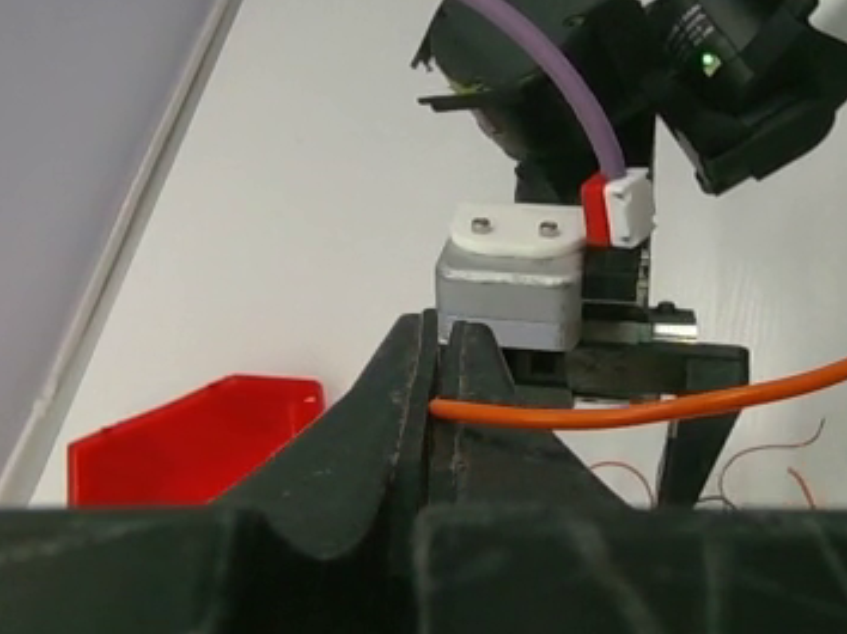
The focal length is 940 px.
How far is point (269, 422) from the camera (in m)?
0.698
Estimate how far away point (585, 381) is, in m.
0.341
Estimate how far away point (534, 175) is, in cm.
34.3
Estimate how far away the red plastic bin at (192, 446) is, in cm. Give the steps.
True size ≈ 19.0 cm
Opposite edges: (69, 501), (323, 395)
Apparent size = √((323 - 69)² + (501 - 395)²) = 275 px
Depth = focal length × true size / apparent size = 940 × 19.0 / 275 = 64.9 cm
